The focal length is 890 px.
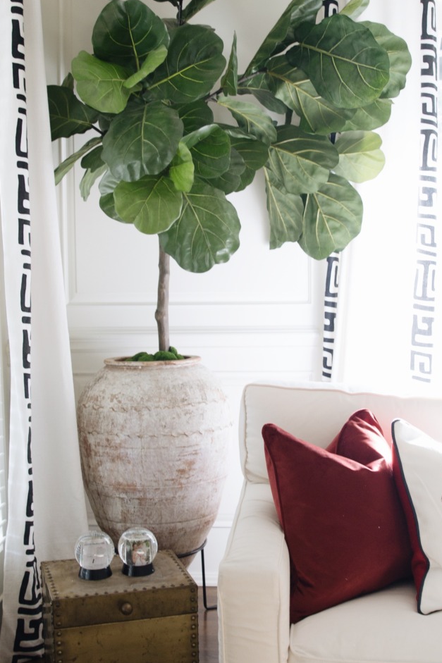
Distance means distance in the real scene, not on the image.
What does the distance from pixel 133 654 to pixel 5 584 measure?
523mm

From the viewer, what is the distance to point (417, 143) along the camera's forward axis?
3.04 metres

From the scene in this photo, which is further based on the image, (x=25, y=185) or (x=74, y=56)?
(x=74, y=56)

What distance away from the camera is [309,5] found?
8.68ft

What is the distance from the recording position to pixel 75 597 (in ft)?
7.41

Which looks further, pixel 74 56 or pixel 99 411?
pixel 74 56

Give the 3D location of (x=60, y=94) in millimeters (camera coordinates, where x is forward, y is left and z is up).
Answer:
(2823, 509, 756)

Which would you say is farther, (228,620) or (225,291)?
(225,291)

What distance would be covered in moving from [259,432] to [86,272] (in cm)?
122

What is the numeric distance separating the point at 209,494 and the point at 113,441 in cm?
34

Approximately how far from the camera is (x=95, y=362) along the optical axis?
3285mm

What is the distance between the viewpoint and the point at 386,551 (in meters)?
1.95

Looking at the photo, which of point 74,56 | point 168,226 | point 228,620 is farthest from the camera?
point 74,56

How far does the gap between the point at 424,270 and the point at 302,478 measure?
132 centimetres

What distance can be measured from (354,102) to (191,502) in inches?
51.1

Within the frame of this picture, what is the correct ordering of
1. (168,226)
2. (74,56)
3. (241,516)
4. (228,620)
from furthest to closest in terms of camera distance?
(74,56) → (168,226) → (241,516) → (228,620)

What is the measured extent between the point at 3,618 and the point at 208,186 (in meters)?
1.41

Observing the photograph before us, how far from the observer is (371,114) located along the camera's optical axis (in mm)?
2614

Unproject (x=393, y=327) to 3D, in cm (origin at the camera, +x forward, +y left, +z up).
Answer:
(307, -60, 1)

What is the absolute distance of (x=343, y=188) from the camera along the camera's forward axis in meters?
2.79

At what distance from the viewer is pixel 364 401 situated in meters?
2.29

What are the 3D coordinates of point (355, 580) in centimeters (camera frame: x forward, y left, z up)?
(191, -29, -54)

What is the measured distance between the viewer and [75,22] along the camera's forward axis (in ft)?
10.4
